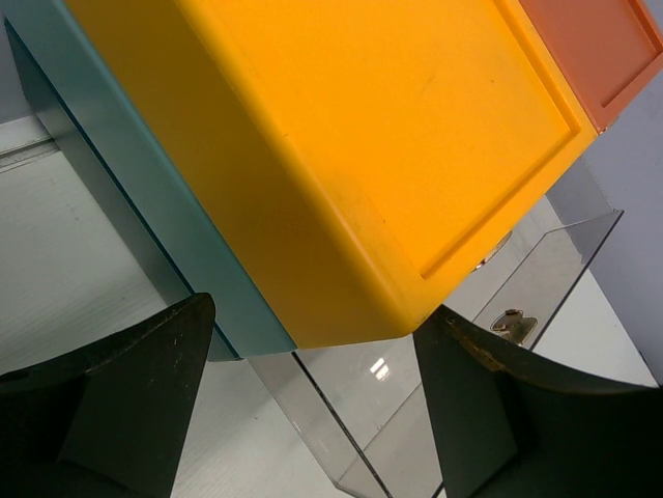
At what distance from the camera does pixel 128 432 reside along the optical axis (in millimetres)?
87

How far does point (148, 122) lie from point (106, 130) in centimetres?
5.4

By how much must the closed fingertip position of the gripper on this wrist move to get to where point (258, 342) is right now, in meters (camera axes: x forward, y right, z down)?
(0.059, -0.030, 0.028)

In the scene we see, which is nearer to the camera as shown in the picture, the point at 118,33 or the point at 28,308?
the point at 118,33

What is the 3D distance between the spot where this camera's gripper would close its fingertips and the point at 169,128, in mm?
85

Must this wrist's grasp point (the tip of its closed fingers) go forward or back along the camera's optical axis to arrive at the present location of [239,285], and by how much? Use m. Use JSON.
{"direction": "forward", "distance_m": 0.036}

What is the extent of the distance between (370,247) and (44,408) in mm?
81

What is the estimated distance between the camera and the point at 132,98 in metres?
0.164

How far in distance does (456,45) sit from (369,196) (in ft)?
0.297

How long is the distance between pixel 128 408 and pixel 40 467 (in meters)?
0.024

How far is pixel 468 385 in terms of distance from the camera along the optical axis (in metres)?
0.092

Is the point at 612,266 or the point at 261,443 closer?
the point at 261,443

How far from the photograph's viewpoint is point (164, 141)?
0.163 m

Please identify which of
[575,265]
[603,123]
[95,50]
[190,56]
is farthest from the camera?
[575,265]

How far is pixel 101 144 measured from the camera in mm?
219

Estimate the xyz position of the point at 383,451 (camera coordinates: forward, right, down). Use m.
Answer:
(0.353, 0.050, 0.172)

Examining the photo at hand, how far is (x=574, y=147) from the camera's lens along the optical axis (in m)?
0.183

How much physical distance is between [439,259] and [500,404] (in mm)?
59

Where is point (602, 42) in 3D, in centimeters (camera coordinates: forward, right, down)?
(23.7, 16.4, -12.7)

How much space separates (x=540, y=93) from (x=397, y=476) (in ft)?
0.996

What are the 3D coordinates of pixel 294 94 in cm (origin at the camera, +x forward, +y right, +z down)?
(11.6, -0.9, -4.6)

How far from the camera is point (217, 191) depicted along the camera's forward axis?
0.152m

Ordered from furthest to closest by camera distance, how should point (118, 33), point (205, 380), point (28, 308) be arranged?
point (205, 380) > point (28, 308) > point (118, 33)

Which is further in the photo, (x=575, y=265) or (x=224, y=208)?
(x=575, y=265)

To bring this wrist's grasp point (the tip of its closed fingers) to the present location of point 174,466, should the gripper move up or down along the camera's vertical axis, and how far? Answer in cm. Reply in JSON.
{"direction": "down", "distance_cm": 4.3}

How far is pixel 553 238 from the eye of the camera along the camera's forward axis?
425mm

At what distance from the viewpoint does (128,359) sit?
87 mm
